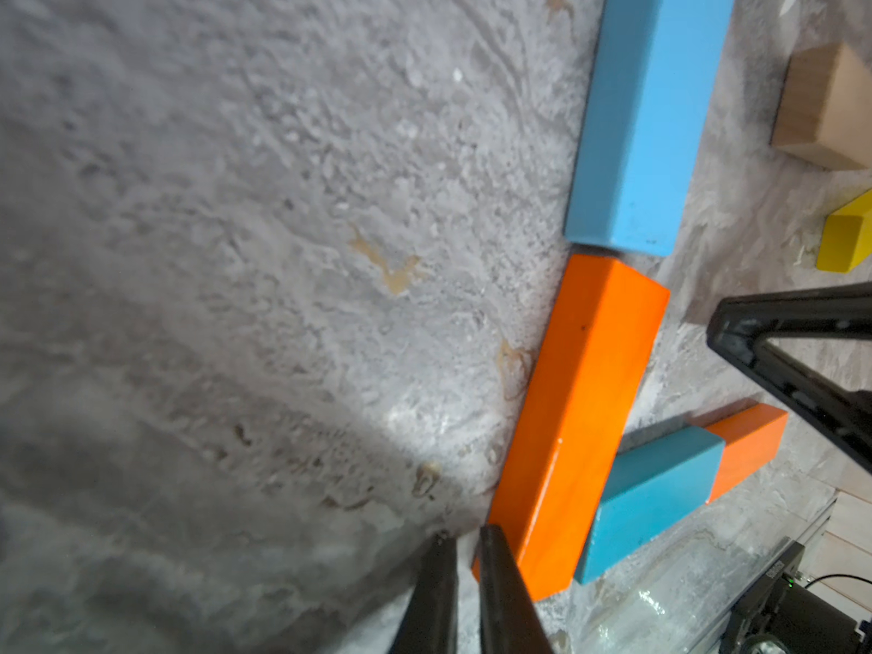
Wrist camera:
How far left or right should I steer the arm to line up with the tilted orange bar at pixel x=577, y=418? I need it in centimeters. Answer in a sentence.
The arm's lateral step to align the jaws with the tilted orange bar at pixel x=577, y=418 is 2.7 centimeters right.
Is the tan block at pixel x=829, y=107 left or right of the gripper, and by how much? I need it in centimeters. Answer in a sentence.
Taken left-right from the claw, the tan block at pixel x=829, y=107 is located 12.8 centimeters right.
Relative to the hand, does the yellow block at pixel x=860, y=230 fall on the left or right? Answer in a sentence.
In this image, the yellow block at pixel x=860, y=230 sits on the gripper's right.
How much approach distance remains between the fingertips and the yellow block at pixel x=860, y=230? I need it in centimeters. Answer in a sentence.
The forward offset of the yellow block at pixel x=860, y=230 from the gripper's fingertips along the gripper's axis is 13.2 centimeters.
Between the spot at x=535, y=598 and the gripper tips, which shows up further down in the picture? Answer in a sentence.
The spot at x=535, y=598 is further down in the picture.
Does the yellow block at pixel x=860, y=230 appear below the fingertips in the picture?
No.
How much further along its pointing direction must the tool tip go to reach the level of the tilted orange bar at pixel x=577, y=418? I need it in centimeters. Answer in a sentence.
The approach depth from the fingertips to the tilted orange bar at pixel x=577, y=418 is about 1.0 centimeters.
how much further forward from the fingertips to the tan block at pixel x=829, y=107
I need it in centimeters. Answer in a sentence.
Measured along the approach axis, the fingertips are short of the tan block at pixel x=829, y=107 by 8.7 centimeters.
